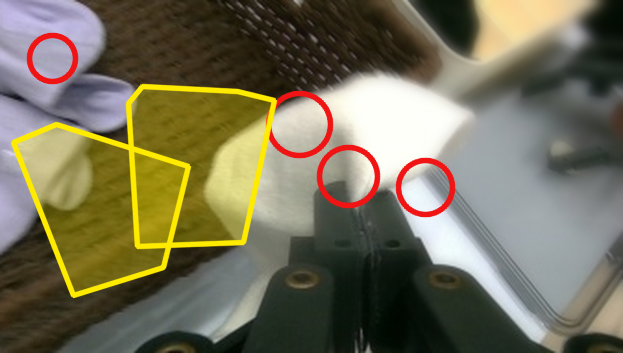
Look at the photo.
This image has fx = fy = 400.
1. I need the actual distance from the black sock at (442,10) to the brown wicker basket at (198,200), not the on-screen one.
Just about 252 mm.
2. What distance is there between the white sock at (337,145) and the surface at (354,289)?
About 47 mm.
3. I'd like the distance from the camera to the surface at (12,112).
Looks like 219 mm.
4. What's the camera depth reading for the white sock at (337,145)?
Roughly 113 mm from the viewpoint.
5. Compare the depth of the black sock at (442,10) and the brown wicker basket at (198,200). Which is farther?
I think the black sock.
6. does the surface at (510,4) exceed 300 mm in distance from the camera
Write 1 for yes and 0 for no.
1
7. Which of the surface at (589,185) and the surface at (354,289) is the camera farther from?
Farther: the surface at (589,185)
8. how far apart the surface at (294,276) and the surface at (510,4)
Estimated: 424 mm.
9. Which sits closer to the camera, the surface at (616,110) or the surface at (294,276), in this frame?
The surface at (294,276) is the nearer one.
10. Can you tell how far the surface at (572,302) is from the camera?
Its depth is about 308 mm.
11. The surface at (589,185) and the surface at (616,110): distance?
76 mm
